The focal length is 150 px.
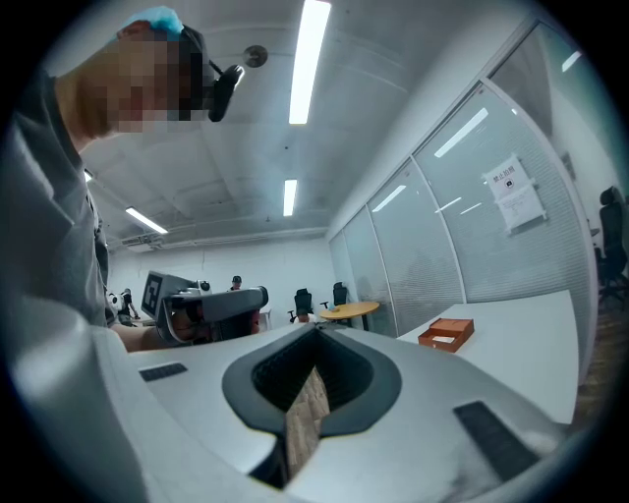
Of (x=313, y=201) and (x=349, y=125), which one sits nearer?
(x=349, y=125)

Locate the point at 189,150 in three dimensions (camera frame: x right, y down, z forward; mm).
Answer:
(-2304, -1837, 1942)

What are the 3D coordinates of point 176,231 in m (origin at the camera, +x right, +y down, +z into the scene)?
(-4.246, -0.585, 3.593)

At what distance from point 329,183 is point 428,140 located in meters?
2.652

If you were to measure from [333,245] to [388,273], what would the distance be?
218.4 centimetres

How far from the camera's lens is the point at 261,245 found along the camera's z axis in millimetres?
4282

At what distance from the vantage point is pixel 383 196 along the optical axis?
1978 millimetres

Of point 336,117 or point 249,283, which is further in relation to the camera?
point 249,283

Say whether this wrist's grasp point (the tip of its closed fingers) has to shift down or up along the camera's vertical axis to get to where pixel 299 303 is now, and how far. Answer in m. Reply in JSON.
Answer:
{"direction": "down", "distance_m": 1.393}

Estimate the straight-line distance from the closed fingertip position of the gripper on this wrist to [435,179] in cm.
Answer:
178.6

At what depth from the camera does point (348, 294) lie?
355.3 cm

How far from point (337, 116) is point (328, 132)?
33.3cm

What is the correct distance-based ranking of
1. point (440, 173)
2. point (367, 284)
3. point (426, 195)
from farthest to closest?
point (367, 284) → point (426, 195) → point (440, 173)

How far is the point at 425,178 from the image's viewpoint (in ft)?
4.185

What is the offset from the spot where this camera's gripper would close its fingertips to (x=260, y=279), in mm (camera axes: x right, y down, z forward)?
(-1498, 772, 3913)

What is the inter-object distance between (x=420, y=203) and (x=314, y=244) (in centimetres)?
338.5

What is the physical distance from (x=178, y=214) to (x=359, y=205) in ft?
16.343

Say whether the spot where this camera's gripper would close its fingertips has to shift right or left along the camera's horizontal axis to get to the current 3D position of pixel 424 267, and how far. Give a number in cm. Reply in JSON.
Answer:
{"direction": "right", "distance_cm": 125.9}

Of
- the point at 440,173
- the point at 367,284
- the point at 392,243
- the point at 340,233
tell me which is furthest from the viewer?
the point at 340,233

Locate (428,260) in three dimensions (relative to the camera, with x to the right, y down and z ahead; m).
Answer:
(1.262, 0.116, 1.400)

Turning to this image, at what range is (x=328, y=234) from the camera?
4.338 m

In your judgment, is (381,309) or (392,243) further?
(381,309)

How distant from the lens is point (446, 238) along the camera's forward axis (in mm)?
1168

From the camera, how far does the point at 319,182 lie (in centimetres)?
351.0

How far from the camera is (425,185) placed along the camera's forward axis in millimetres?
1304

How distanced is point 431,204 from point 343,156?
2.204m

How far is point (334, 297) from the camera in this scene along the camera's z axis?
3.771 m
